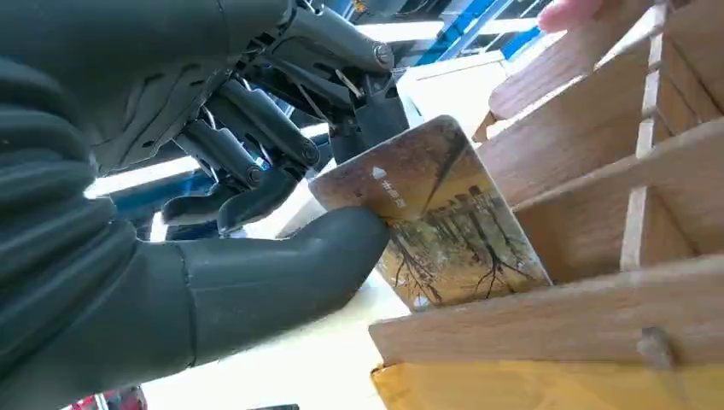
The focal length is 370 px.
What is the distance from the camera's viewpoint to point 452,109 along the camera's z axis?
43.3 centimetres

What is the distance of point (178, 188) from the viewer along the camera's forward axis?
14.637 feet
